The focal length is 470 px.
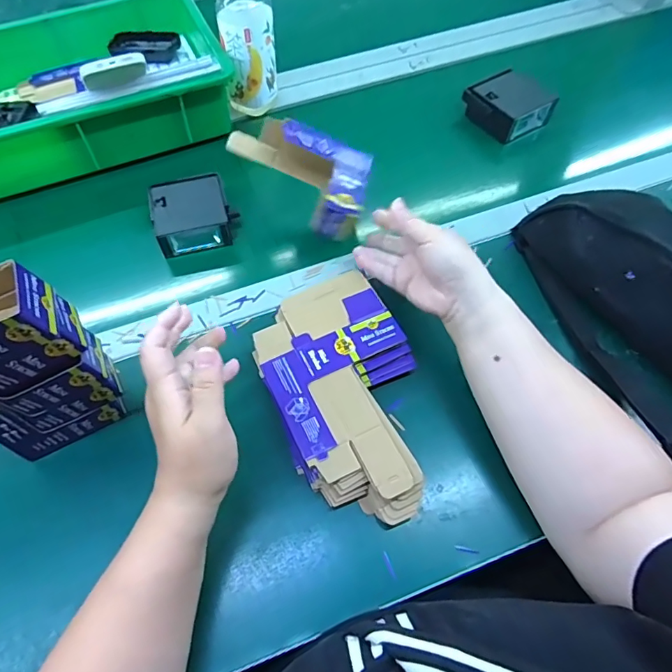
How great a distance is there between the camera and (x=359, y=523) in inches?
15.91

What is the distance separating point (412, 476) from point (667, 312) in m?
0.282

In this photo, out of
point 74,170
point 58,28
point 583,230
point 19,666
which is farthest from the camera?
point 58,28

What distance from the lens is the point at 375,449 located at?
403mm

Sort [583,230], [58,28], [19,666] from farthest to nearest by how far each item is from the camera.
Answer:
[58,28]
[583,230]
[19,666]

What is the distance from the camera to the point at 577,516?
38.1 cm

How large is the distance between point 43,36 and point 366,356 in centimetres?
69.0

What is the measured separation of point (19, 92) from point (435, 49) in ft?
2.164

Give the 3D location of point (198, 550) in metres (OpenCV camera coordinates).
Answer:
(-0.100, 0.152, 0.325)

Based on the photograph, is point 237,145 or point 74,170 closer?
point 237,145

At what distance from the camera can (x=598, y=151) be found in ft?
3.663

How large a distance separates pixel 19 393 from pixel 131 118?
0.395 meters

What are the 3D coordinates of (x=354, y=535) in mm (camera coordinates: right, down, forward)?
(12, 168, 399)

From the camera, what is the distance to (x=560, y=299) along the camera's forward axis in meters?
0.524

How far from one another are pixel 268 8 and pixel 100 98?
24.2 centimetres

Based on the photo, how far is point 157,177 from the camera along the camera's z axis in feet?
2.309

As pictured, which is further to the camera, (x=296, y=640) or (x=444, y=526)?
(x=444, y=526)

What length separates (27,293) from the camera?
286 millimetres

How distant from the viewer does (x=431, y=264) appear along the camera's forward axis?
434mm

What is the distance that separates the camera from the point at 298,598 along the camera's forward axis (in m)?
0.377

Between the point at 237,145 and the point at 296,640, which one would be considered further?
the point at 237,145

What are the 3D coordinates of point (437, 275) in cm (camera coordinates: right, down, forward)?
(8.8, -5.5, 43.4)

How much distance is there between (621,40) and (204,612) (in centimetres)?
116.5
